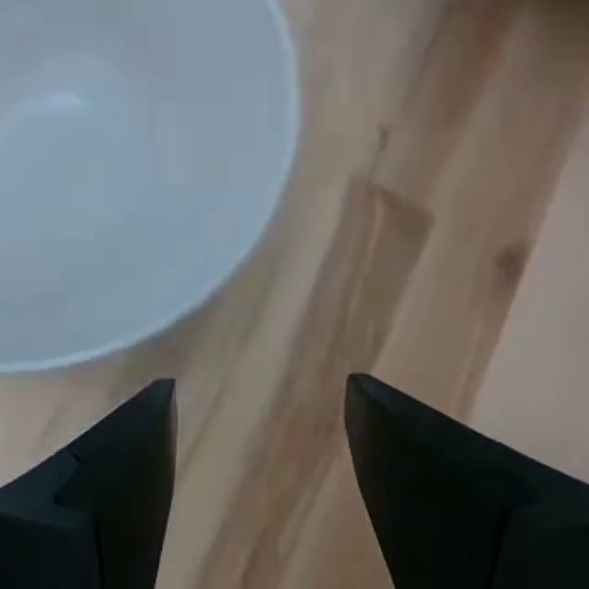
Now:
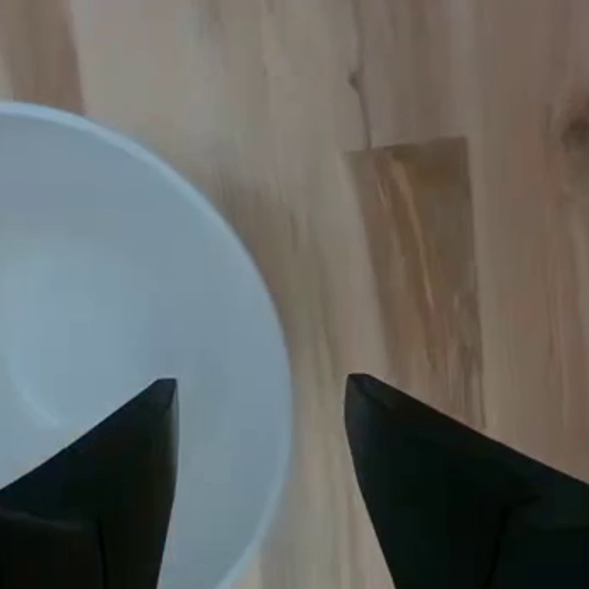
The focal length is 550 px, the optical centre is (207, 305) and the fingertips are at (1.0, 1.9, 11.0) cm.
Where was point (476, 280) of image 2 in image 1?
[390, 324]
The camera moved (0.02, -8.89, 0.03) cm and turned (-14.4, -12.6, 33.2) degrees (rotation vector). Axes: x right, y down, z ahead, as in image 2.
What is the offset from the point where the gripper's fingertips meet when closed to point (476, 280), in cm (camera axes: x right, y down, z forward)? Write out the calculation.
Match in image 1: (390, 324)
Lens distortion: small
With the camera's turn undone = (390, 324) rotated by (14.4, 12.6, -33.2) degrees = (478, 26)
Shift in y = 26 - 280 = -254 px
Pixels from centre = 26 - 305 = -279 px
Depth = (focal length * move down - pixels from centre * move ahead) / shift = (550 * (-8.89) - (-279) * 0.03) / (-254) = (-4889.5 - (-8.37)) / (-254) = -4881.13 / (-254) = 19.2 cm
Right of the camera = (x - centre x) * depth / focal length = (476 - 207) * 19.2 / 550 = 9.4 cm
Down from the camera = (y - centre y) * depth / focal length = (280 - 305) * 19.2 / 550 = -0.9 cm
Offset = (right, down, depth) - fingertips = (9.4, -0.9, 19.2) - (1.0, 1.9, 11.0) = (8.4, -2.8, 8.2) cm
Would closing now pinch that exact spot? no
